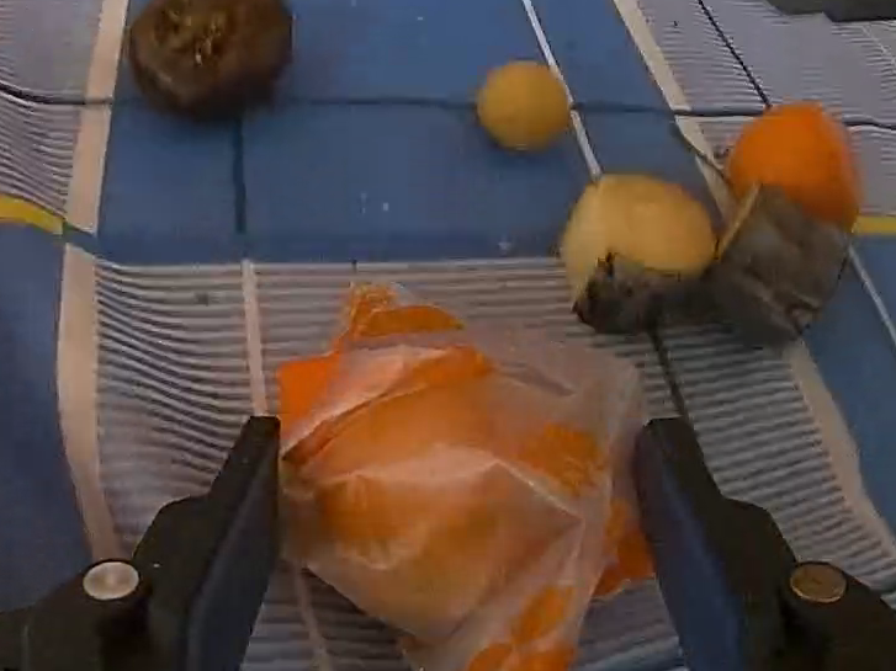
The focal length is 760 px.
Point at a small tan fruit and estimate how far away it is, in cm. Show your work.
Location: (525, 106)
Opposite edges: (503, 66), (543, 147)
Size in the image = √((543 − 503)² + (147 − 66)²) = 90 px
Physical size ≈ 2.4 cm
Depth = focal length × physical size / size in the image = 760 × 2.4 / 90 = 20.3 cm
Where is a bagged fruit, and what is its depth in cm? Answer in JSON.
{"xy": [456, 467], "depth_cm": 9.5}
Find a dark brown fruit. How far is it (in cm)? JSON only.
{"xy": [210, 40], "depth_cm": 17.3}
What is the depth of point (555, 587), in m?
0.091
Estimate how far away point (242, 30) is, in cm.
17.7
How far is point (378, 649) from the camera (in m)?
0.119
